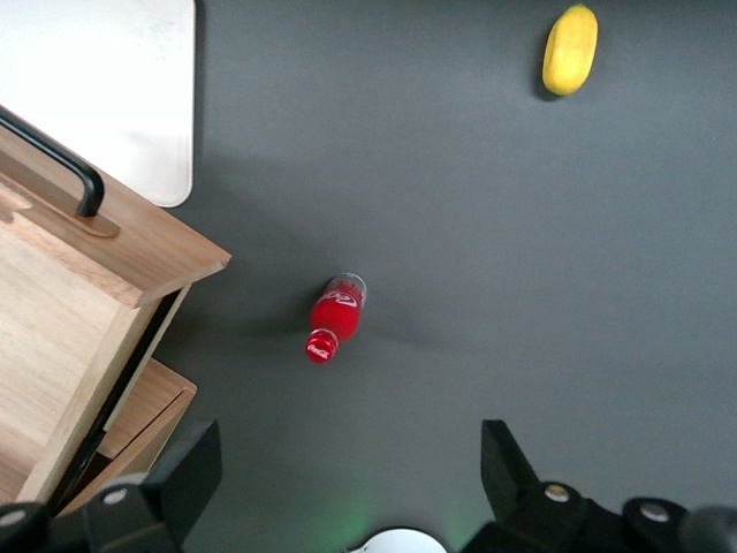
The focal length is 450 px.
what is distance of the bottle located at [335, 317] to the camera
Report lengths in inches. Around 18.2in.
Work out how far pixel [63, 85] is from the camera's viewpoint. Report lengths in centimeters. 54.7cm or so.
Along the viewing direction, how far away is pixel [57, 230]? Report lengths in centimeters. Depth: 27.4cm.
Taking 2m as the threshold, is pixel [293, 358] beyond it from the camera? No.
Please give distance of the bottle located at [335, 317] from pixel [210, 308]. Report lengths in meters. About 0.244m apart.
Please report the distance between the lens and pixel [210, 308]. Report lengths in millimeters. About 617mm.
